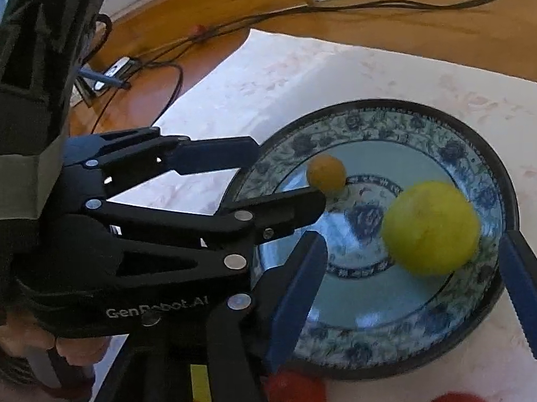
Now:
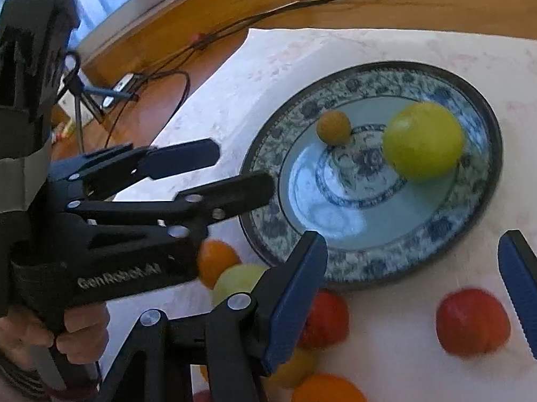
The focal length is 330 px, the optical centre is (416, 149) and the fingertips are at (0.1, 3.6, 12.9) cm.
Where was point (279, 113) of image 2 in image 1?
[268, 145]
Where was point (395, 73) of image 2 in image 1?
[404, 115]
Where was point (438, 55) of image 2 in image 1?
[452, 94]
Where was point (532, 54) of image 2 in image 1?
out of view
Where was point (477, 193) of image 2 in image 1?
[482, 284]
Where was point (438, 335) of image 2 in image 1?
out of view
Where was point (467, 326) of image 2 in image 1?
out of view
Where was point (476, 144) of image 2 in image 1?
[487, 222]
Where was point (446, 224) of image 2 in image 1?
[444, 315]
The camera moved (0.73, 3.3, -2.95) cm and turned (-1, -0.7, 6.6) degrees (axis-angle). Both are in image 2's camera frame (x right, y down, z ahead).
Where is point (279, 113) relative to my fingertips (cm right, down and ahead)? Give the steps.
Same point in image 1: (268, 145)
Lens distortion: too large to triangulate
Depth by eye ≈ 23.9 cm
Right of the camera ≈ -10.6 cm
Down from the camera ≈ -2.8 cm
Offset = (right, down, depth) - fingertips = (-10.6, -2.8, 23.9) - (0.1, 3.6, 12.9) = (-10.7, -6.4, 11.0) cm
If I closed now, would that point be between the fingertips? no
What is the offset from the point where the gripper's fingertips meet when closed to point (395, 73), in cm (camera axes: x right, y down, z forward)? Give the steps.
Same point in image 1: (404, 115)
Lens distortion: small
Without the rotation = (404, 115) rotated by (1, 0.7, -6.6) degrees = (404, 111)
Shift in y = 111 - 73 = 38 px
Pixels from centre = 111 - 149 = -38 px
Depth = (focal length * move down - pixels from centre * move ahead) / shift = (330 * 3.3 - (-38) * (-2.95)) / 38 = (1089 - 112.1) / 38 = 976.9 / 38 = 25.7 cm
Right of the camera ≈ -1.6 cm
Down from the camera ≈ -6.1 cm
Offset = (right, down, depth) - fingertips = (-1.6, -6.1, 25.7) - (0.1, 3.6, 12.9) = (-1.7, -9.7, 12.8) cm
If I closed now, would that point be between the fingertips? no
